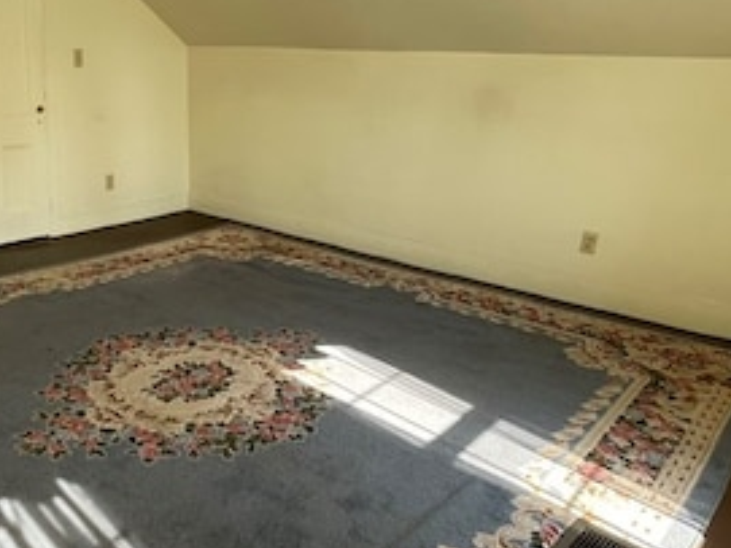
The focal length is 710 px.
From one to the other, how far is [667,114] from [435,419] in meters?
2.04

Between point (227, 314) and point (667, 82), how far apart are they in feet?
7.83

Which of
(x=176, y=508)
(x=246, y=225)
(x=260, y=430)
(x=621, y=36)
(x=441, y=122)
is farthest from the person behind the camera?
(x=246, y=225)

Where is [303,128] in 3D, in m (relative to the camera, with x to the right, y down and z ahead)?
(-0.48, -1.01, 4.99)

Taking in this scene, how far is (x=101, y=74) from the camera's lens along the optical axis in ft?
15.7

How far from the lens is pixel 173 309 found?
11.9ft

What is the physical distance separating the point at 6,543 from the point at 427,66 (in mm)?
3560

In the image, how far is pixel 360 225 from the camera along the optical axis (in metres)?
4.92

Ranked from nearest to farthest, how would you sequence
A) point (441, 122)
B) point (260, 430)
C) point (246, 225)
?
1. point (260, 430)
2. point (441, 122)
3. point (246, 225)

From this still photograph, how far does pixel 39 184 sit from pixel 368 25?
2385 mm

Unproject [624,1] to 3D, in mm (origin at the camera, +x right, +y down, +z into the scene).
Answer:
(1066, -1201, 3529)

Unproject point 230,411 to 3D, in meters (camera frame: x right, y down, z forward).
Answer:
(-0.54, 0.53, 2.68)

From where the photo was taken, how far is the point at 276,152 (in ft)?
16.9

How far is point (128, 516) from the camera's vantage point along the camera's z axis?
2.02 meters

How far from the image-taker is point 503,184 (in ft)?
14.3

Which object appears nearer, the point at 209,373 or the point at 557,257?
the point at 209,373

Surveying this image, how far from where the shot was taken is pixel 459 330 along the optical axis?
372 centimetres

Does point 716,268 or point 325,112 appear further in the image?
point 325,112

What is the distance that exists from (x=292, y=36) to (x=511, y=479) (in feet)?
10.9

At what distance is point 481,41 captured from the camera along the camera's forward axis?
418 cm

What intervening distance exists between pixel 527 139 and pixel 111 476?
2.98 metres

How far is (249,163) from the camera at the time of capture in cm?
530

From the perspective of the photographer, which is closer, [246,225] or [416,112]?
[416,112]
